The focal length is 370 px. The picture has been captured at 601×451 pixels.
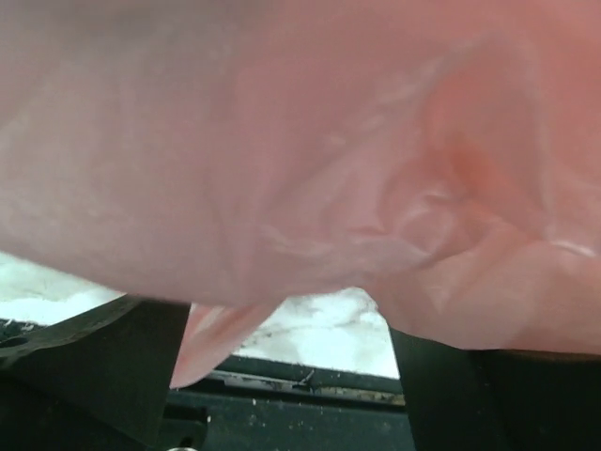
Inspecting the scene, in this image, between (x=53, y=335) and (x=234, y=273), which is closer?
(x=53, y=335)

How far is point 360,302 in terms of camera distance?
206 mm

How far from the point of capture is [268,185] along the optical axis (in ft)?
0.455

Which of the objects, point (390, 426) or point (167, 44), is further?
point (390, 426)

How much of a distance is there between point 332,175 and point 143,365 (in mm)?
88

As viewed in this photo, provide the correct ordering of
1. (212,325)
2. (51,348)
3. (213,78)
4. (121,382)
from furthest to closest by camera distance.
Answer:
(212,325)
(213,78)
(121,382)
(51,348)

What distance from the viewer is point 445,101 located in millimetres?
145

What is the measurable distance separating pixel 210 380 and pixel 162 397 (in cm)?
9.8

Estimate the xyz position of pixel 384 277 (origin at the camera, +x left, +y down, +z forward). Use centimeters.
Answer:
(-2.9, 1.7, 12.9)

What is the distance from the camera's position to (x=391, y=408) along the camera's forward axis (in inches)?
9.99

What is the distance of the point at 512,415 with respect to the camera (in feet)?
0.203

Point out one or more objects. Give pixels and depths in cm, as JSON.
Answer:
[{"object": "bag", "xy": [300, 141], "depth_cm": 14.1}]

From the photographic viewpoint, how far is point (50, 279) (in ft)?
0.530

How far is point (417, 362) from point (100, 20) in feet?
0.520

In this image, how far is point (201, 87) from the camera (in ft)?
0.453

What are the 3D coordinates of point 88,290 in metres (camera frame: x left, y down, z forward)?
(0.099, 0.028, 0.168)

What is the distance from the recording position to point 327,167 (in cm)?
13.9

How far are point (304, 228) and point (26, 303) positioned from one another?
0.435ft
